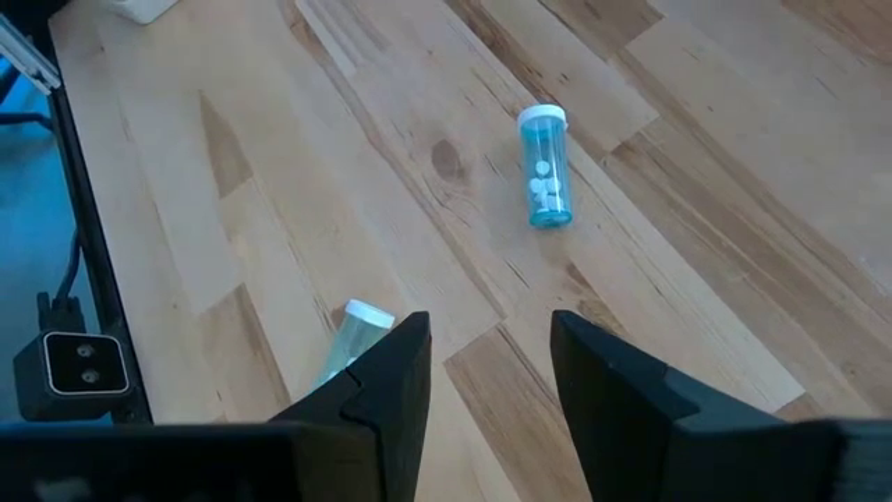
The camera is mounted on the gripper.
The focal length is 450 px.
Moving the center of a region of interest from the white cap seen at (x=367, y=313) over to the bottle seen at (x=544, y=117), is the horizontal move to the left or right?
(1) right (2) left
1

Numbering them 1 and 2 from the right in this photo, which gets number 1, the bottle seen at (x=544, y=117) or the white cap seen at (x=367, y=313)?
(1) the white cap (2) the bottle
2

